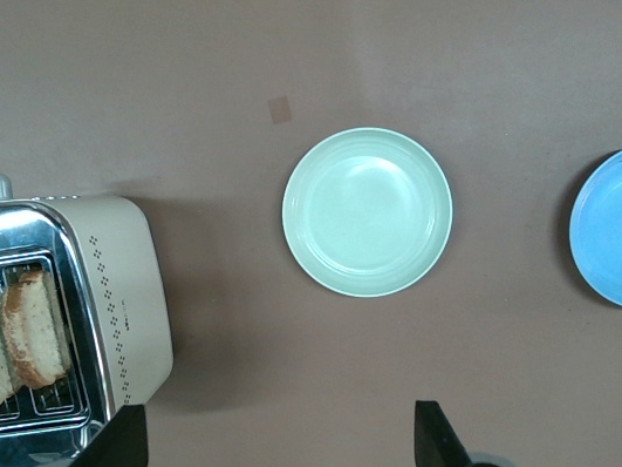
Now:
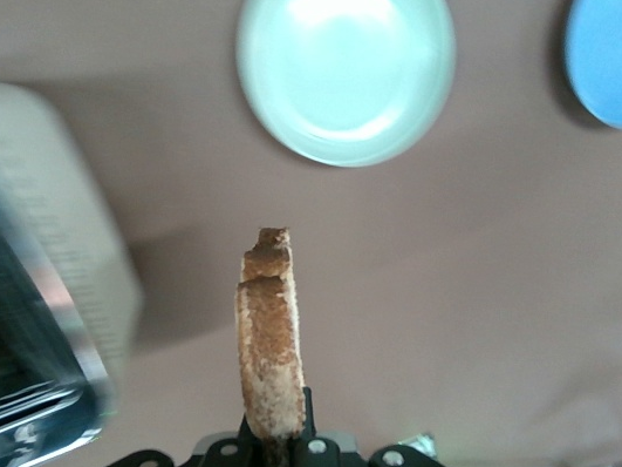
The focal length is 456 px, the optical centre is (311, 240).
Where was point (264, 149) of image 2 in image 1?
[291, 271]
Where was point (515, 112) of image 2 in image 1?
[521, 279]
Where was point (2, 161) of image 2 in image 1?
[92, 251]
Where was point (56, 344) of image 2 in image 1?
[85, 379]
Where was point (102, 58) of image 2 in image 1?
[189, 188]
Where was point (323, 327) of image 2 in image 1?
[317, 435]
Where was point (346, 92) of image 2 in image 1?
[363, 238]
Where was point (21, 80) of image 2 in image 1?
[134, 195]
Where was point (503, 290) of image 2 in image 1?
[502, 447]
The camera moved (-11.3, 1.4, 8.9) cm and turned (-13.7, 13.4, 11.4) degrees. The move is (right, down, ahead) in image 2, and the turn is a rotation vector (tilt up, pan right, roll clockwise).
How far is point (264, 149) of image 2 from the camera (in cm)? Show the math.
Match in image 1: (291, 271)
Lens distortion: small
Without the rotation = (291, 271) rotated by (13.7, -13.4, -11.4) degrees = (176, 175)
Parallax in x = 176 − 264 = -88 px
Pixels from centre = 176 − 311 = -135 px
Depth = (focal length × move right − pixels from centre × move ahead) ÷ parallax = (456 × (-11.3) − (-135) × 8.9) ÷ (-88) = (-5152.8 − (-1201.5)) ÷ (-88) = -3951.3 ÷ (-88) = 44.9 cm
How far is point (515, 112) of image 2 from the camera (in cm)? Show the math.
Match in image 1: (521, 279)
Lens distortion: small
Without the rotation = (521, 279) rotated by (13.7, -13.4, -11.4) degrees = (398, 141)
Parallax in x = 398 − 515 = -117 px
Pixels from centre = 398 − 311 = 87 px
Depth = (focal length × move right − pixels from centre × move ahead) ÷ parallax = (456 × (-11.3) − 87 × 8.9) ÷ (-117) = (-5152.8 − 774.3) ÷ (-117) = -5927.1 ÷ (-117) = 50.7 cm
